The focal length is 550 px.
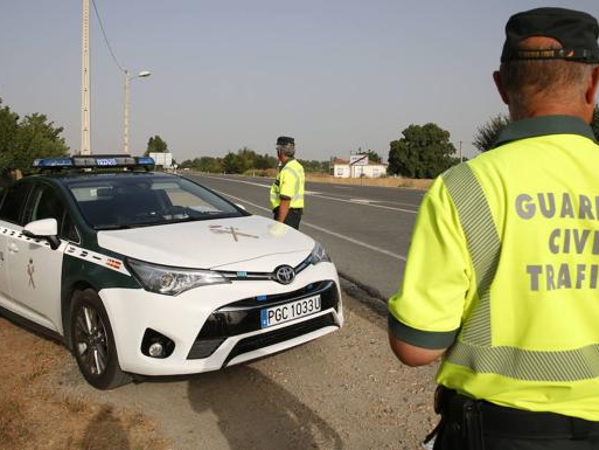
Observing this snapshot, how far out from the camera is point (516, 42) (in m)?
1.30

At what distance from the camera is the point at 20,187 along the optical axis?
5.27 meters

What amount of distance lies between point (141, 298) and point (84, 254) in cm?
74

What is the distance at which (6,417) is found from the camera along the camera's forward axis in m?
3.36

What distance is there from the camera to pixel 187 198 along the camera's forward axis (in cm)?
517

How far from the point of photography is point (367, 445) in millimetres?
2984

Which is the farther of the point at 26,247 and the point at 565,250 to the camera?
the point at 26,247

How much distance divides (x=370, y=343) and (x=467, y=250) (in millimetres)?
3334

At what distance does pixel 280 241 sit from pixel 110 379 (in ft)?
5.02

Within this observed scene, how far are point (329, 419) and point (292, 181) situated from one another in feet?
11.4

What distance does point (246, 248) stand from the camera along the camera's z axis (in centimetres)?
390

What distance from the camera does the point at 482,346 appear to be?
1277 millimetres

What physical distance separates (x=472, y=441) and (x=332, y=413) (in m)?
2.18

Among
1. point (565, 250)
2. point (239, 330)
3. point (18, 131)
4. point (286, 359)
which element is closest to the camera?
point (565, 250)

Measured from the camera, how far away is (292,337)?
3.76m

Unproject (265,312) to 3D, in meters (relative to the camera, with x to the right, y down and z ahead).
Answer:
(-0.22, 0.57, 3.56)

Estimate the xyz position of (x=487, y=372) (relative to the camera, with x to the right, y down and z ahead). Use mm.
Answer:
(434, 340, 1270)

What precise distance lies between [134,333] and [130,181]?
81.2 inches

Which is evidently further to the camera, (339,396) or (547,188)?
(339,396)

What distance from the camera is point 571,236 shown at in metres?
1.23

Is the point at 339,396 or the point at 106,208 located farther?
the point at 106,208

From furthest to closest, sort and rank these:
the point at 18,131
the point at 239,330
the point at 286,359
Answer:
the point at 18,131 > the point at 286,359 > the point at 239,330

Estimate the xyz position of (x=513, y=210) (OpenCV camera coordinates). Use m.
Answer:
(0.48, -0.03, 1.22)
